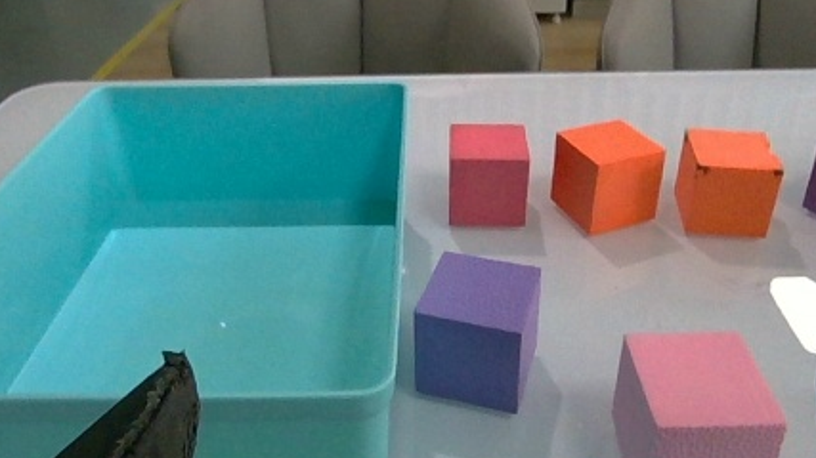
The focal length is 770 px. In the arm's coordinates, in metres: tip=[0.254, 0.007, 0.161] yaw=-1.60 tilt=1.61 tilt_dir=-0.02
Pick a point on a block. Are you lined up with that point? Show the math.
Block: at (476, 312)
Where the gripper would land, going straight down: below the picture
Offset right in the picture ≈ 0.028 m
Offset up in the picture ≈ 0.245 m
Picture right, in the arm's axes = (cos(yaw), sin(yaw)) = (cos(-1.60), sin(-1.60)) = (-0.029, -1.000)
Picture up, in the arm's axes = (-sin(yaw), cos(yaw)) = (1.000, -0.029)
Move = offset right × picture right + offset up × picture up = 0.028 × (-0.029, -1.000) + 0.245 × (1.000, -0.029) = (0.244, -0.035) m
Goal = tip + move = (0.254, 0.007) + (0.244, -0.035) = (0.498, -0.028) m
Distance to move = √(0.244² + (-0.035)²) = 0.246 m
Lined up (within 0.02 m)? 0.246 ≥ 0.02, so no
